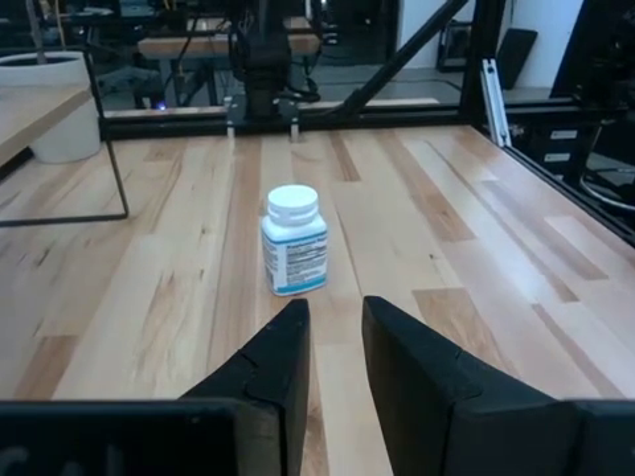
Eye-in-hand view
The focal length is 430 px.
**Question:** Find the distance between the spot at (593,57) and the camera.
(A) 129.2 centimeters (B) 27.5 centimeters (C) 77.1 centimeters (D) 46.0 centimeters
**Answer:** (C)

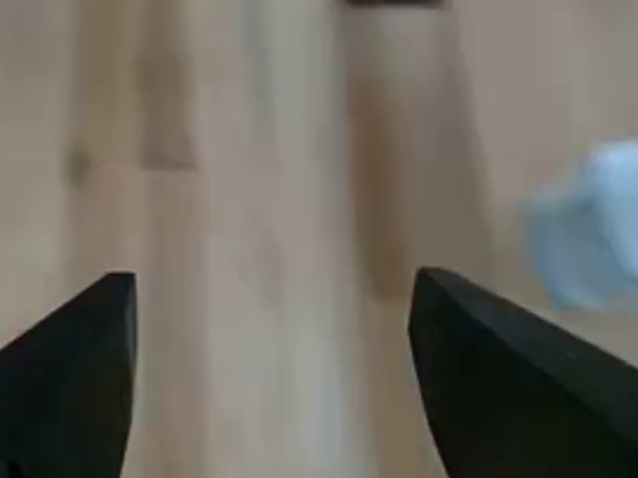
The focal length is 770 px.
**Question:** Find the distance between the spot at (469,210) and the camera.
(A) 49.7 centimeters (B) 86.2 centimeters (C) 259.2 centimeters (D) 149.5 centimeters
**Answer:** (A)

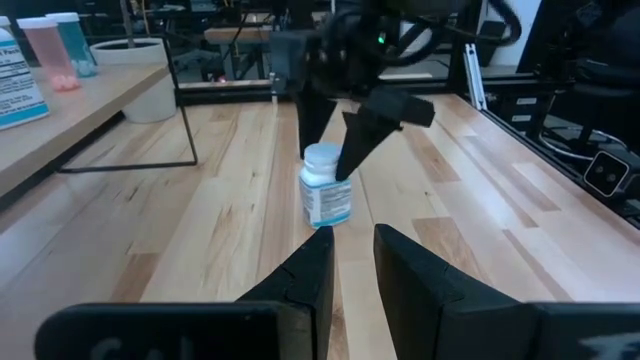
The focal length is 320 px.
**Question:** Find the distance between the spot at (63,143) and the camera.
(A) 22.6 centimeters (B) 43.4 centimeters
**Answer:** (A)

